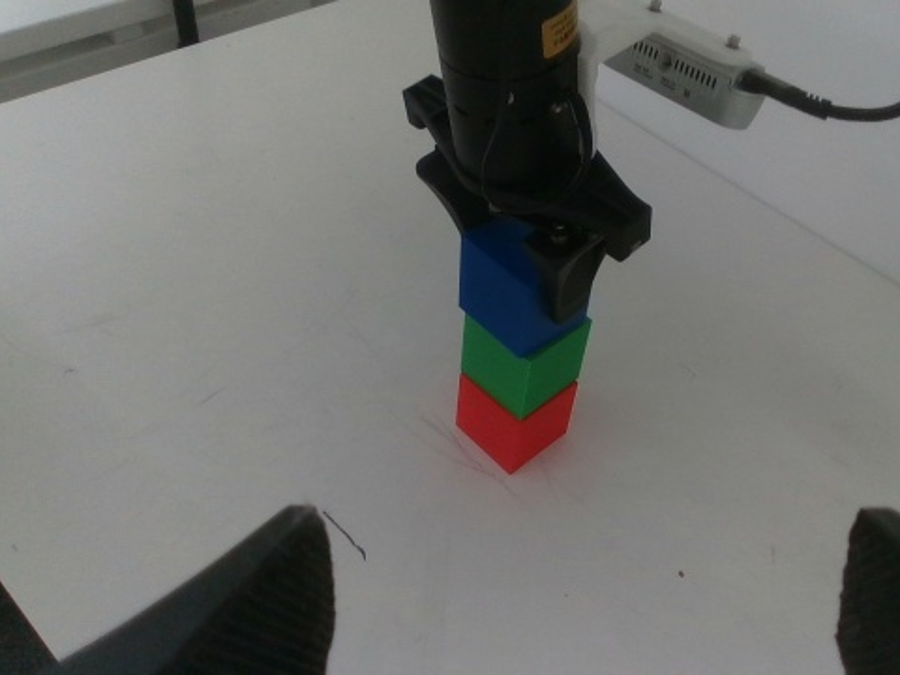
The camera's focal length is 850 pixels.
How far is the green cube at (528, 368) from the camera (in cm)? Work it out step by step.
True size ≈ 6.7 cm
Opposite edges: (461, 366), (580, 370)
Size in pixels = √((580 − 461)² + (370 − 366)²) = 119 px
Distance from the camera = focal length × true size ÷ size in pixels = 850 × 6.7 ÷ 119 = 47.9 cm
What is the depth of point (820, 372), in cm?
60.5
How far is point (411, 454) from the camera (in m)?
0.509
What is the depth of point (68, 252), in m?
0.580
